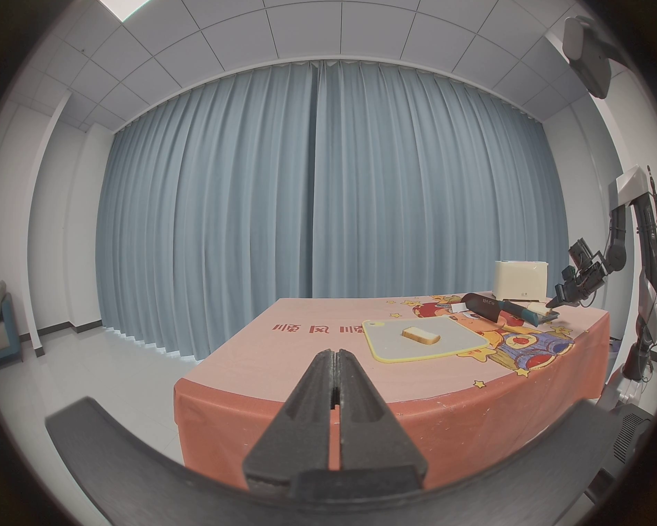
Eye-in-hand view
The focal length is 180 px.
camera depth of the spot at (272, 363)	28.0cm
which farther the spot at (256, 338) or the spot at (398, 167)	the spot at (398, 167)
measured depth of the spot at (402, 272)	120.5cm
the spot at (389, 133) z-depth	118.6cm
the spot at (202, 264) depth value	124.6cm
dist the spot at (389, 133) to the spot at (272, 363)	161.2cm
